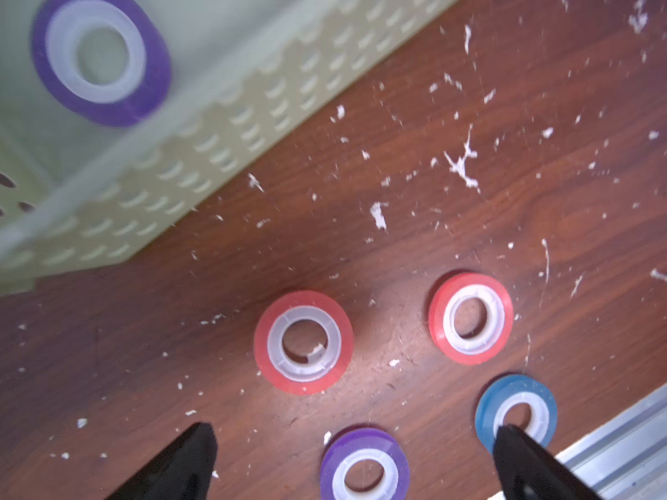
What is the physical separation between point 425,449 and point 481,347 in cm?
7.2

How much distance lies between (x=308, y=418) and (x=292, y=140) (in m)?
0.150

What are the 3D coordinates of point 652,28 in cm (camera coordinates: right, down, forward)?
(21.3, -13.8, 17.9)

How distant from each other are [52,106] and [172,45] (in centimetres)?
6.1

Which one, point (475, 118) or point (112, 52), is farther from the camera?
point (475, 118)

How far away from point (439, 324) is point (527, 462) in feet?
0.319

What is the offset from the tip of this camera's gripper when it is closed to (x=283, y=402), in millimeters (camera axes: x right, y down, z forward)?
(-36, 27, 70)

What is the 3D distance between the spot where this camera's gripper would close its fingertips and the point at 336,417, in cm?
8.3

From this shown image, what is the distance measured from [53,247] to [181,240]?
2.46 inches

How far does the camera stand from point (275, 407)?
161 millimetres

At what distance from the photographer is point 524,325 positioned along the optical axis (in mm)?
176

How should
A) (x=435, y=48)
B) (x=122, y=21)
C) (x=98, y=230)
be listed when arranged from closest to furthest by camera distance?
(x=98, y=230) → (x=122, y=21) → (x=435, y=48)

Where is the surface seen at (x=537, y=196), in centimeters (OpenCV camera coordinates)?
(13.3, -3.2, 17.4)

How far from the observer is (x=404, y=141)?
6.49 inches

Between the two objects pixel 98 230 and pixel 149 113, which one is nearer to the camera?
pixel 98 230

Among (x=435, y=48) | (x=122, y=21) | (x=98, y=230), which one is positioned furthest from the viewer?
(x=435, y=48)

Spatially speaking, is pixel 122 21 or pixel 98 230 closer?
pixel 98 230

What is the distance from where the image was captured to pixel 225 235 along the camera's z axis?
157 mm

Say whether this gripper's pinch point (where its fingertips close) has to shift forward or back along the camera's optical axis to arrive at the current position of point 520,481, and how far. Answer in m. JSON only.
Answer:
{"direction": "back", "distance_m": 0.023}

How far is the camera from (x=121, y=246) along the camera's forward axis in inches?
5.13

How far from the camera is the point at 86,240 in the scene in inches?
4.12

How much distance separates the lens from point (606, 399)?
0.184m

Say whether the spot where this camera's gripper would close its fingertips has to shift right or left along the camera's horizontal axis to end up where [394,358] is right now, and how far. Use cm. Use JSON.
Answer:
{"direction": "right", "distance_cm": 3.0}

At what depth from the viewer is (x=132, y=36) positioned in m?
0.143

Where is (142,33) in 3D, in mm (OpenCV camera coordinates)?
(-86, -92, 143)

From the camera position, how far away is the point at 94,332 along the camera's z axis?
153mm

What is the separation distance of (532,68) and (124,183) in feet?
0.727
